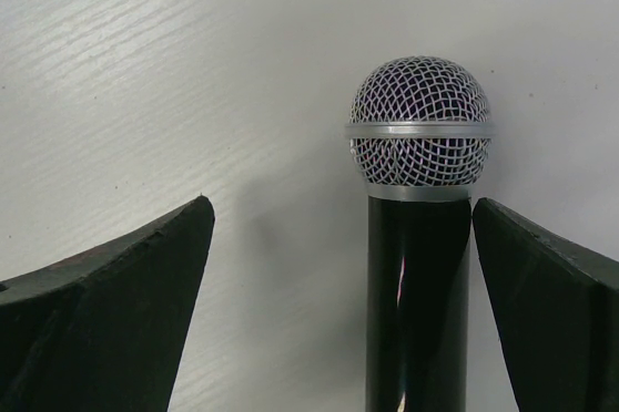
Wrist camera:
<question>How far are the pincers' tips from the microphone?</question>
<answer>0.043 m.</answer>
